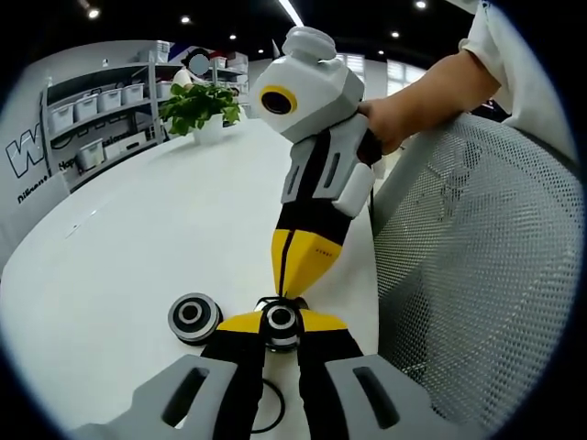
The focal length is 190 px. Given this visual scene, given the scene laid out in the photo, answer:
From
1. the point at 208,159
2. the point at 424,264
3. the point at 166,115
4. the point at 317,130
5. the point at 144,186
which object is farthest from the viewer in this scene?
the point at 166,115

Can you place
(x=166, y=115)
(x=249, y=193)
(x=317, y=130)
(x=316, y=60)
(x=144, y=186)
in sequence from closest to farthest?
(x=316, y=60)
(x=317, y=130)
(x=249, y=193)
(x=144, y=186)
(x=166, y=115)

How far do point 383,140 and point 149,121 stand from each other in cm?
304.1

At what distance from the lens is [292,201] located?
147 millimetres

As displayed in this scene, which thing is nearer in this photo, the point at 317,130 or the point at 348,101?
the point at 348,101

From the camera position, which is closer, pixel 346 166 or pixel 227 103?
pixel 346 166

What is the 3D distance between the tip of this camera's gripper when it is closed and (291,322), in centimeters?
0.8

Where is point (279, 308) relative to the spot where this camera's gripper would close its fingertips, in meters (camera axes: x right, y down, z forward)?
(-0.011, 0.001, 0.011)

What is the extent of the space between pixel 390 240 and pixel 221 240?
21.3 centimetres

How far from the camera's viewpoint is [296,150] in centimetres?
16.7

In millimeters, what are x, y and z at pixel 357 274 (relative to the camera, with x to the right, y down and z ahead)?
(66, 50, 176)

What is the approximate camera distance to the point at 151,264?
0.18 meters

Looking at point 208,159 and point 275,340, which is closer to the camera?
point 275,340

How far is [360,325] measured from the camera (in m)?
0.13

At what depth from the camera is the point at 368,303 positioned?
148 millimetres

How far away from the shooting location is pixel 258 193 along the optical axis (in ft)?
1.04

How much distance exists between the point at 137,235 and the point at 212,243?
138 mm

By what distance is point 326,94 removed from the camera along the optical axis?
10.2cm

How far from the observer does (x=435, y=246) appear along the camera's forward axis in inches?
6.23

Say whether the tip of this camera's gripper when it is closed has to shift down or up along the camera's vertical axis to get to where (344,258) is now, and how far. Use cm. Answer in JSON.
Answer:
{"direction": "up", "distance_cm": 2.1}

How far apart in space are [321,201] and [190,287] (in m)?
0.14

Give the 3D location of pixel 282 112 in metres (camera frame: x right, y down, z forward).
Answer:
(-0.005, -0.081, 0.126)

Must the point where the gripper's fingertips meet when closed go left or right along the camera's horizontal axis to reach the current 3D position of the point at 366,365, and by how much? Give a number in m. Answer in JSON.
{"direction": "right", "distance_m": 0.024}

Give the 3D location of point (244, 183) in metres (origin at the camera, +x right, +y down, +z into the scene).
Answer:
(-0.084, -0.074, 0.353)

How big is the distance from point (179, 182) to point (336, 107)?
15.31 inches

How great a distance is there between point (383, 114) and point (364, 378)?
19.4 cm

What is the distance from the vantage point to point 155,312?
0.435 feet
